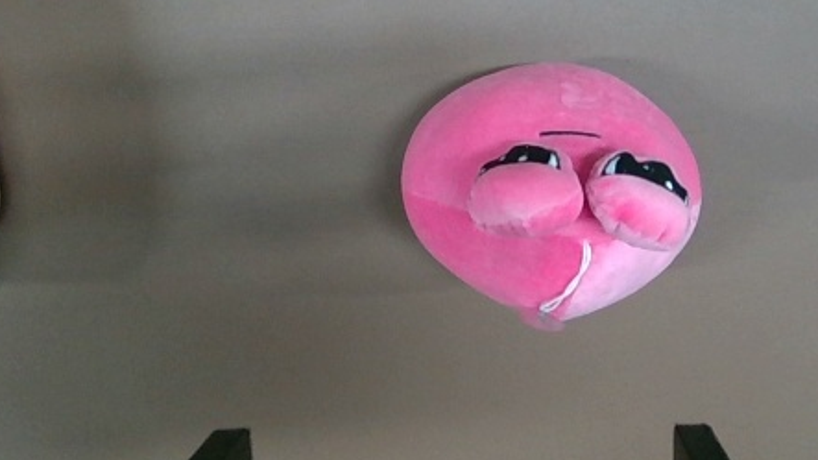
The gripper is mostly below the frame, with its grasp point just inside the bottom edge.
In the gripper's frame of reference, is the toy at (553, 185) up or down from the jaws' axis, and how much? Go 0.037 meters up.
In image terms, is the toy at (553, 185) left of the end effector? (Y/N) N
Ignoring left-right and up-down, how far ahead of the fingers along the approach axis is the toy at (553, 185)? The toy at (553, 185) is 0.170 meters ahead.
